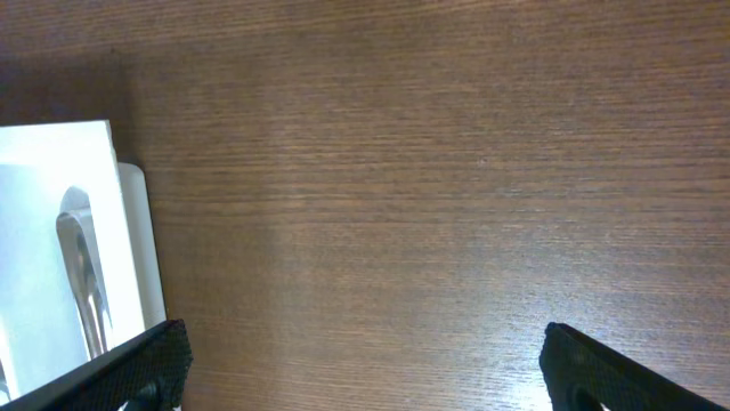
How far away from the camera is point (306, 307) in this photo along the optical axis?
21.9 cm

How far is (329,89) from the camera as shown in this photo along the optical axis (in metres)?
0.194

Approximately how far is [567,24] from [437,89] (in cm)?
6.5

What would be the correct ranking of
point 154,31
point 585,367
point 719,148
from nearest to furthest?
point 585,367
point 719,148
point 154,31

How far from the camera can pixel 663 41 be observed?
0.164 metres

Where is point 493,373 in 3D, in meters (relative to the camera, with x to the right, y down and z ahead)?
(0.074, 0.095, 0.206)

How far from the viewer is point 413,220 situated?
198 mm

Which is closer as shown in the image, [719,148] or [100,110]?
[719,148]

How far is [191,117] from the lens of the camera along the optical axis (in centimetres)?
21.0

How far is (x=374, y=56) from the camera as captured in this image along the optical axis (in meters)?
0.187

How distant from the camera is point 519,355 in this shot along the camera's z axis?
0.201 m

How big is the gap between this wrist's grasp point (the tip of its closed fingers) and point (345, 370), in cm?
14.3

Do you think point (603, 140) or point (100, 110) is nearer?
point (603, 140)

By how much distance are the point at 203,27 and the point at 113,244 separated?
0.402ft

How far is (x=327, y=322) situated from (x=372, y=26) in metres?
0.164

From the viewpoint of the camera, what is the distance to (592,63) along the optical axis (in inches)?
6.70

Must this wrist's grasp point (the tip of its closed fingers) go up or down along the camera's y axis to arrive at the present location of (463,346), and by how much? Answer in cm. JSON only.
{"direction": "down", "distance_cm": 4.5}

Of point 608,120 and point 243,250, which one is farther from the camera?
point 243,250

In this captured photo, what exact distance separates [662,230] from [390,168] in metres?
0.135

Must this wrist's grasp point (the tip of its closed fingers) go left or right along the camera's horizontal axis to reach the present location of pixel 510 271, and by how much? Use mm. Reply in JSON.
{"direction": "right", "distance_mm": 78}

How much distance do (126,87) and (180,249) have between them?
10.1 cm

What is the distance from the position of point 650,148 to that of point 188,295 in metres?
0.266

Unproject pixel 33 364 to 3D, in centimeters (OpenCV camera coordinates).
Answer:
(-19.2, 9.4, 21.5)

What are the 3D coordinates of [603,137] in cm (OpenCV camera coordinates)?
(11.5, -3.2, 17.5)

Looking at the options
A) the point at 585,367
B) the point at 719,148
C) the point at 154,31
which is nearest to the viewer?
the point at 585,367

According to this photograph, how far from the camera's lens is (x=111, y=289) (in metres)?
0.182

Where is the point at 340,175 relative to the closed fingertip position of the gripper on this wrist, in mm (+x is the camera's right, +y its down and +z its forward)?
(-11, -50, 106)
